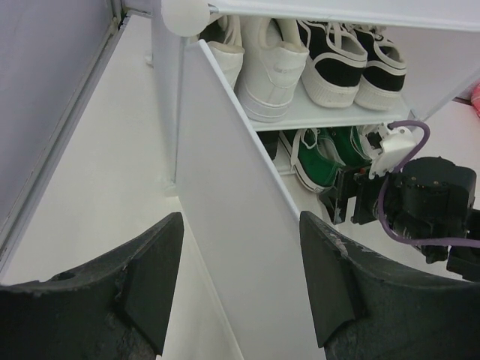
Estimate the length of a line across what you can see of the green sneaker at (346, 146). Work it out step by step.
Actual span: about 4.3 cm
Edge pixels: (336, 151), (360, 141)
Span in the image = sqrt((360 - 336)^2 + (151 - 141)^2) = 26 px
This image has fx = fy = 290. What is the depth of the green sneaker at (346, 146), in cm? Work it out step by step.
Depth = focal length * actual span / span in the image = 290 * 4.3 / 26 = 48.0 cm
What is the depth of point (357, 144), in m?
0.502
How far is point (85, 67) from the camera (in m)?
0.598
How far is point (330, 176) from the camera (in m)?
0.500
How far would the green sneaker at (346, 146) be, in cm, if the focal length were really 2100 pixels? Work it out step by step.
Depth = focal length * actual span / span in the image = 2100 * 4.3 / 26 = 347.3 cm
